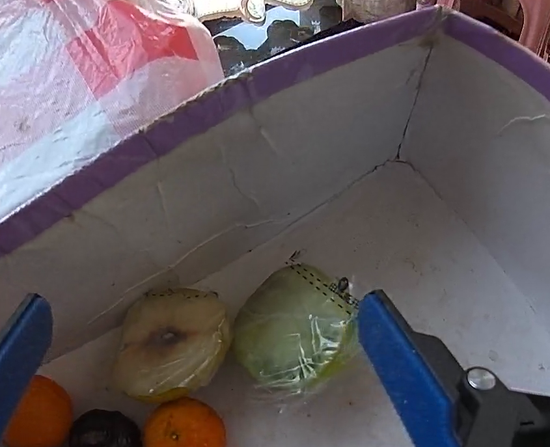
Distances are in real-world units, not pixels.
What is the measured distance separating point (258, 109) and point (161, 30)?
57 millimetres

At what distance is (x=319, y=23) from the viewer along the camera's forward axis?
1.04m

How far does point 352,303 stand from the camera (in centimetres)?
16.3

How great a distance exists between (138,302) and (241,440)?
0.293 feet

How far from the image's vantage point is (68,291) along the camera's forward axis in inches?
6.19

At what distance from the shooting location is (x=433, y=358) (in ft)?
0.28

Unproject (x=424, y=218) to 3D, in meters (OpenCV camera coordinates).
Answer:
(0.090, -0.001, 0.231)

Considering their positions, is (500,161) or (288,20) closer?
(500,161)

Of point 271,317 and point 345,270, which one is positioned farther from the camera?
point 345,270

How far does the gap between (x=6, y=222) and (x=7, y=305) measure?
0.05 m

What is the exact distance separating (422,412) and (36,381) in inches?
7.08

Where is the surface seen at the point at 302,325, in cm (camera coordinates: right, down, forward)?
(1.3, 4.4, 17.0)

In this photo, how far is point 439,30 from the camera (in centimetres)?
15.7

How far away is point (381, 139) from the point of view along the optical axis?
8.64 inches

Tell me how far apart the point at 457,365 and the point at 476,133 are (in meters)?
0.14

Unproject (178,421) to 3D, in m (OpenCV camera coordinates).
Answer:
(-0.039, 0.089, 0.159)

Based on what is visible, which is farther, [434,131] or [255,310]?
[434,131]

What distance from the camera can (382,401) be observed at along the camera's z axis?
0.19 metres

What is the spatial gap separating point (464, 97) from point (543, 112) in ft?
0.14

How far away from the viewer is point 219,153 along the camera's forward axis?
0.15m

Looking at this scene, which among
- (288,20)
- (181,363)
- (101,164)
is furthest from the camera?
(288,20)

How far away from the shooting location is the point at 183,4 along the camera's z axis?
85.9cm

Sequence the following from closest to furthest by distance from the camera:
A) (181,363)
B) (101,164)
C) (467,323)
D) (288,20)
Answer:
(101,164) < (181,363) < (467,323) < (288,20)
